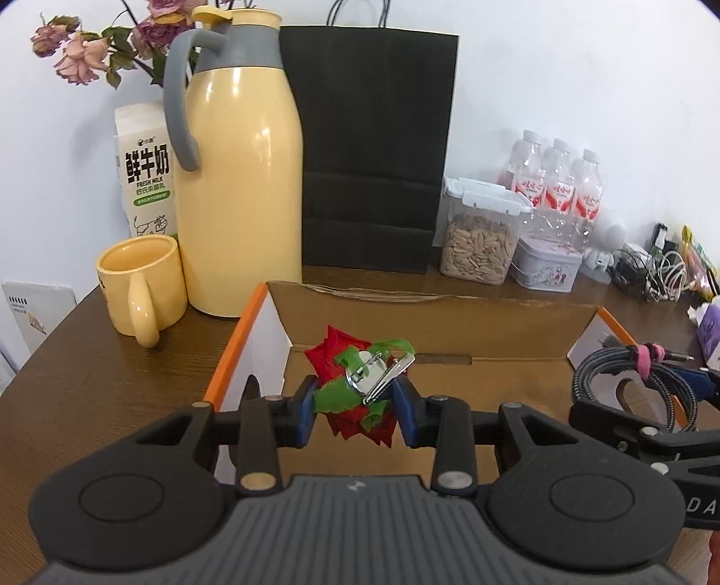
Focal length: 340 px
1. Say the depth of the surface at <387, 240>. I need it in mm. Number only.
440
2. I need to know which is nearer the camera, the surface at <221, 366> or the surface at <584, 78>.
surface at <221, 366>
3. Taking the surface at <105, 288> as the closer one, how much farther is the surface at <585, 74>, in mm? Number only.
117
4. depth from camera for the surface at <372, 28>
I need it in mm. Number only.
309
